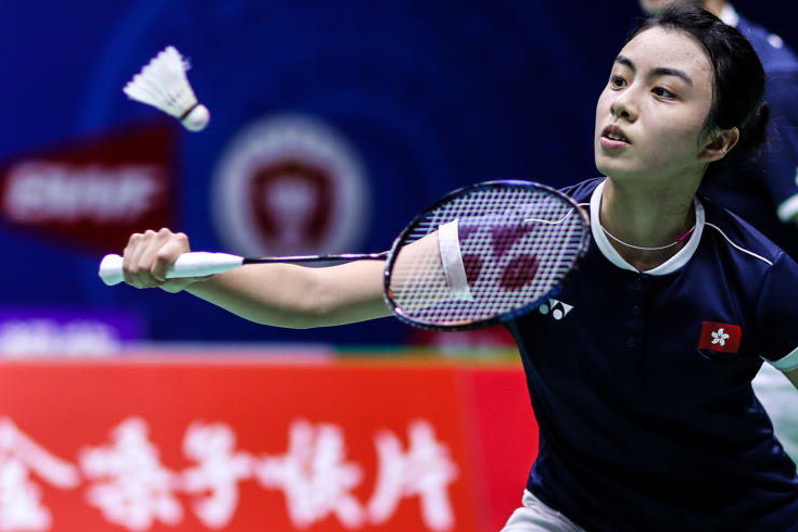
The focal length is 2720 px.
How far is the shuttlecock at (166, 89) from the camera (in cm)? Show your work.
Endpoints: (144, 65), (204, 128)
Real span ≈ 16.9 cm
Span in the image = √((204 − 144)² + (128 − 65)²) = 87 px
Distance from the camera = focal length × real span ÷ span in the image = 2720 × 16.9 ÷ 87 = 528.4 cm
